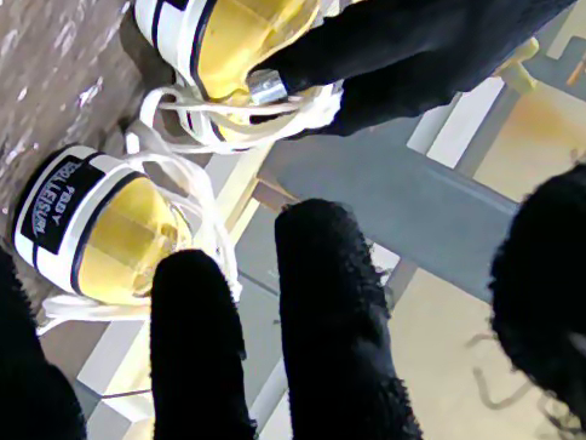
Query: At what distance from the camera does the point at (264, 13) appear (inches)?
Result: 10.9 in
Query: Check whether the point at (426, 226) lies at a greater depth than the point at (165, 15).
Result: yes
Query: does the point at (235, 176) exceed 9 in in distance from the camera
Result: yes
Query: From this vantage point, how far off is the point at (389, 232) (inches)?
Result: 23.4 in
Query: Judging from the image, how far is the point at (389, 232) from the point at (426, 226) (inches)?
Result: 1.2 in
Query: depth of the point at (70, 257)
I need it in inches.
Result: 11.0 in
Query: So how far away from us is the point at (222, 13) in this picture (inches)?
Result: 10.8 in
